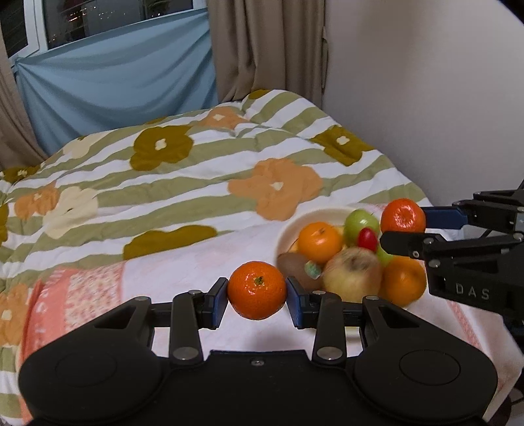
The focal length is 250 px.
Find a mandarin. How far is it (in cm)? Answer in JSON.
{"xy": [257, 289], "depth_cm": 13.3}
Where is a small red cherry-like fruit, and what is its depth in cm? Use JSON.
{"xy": [367, 238], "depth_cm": 28.5}
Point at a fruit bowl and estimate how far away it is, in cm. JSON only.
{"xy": [290, 229], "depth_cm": 33.6}
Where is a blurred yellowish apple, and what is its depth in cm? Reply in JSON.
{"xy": [352, 273], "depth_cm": 24.5}
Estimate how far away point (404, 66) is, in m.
0.694
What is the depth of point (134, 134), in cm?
87.0
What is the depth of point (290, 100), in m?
0.991
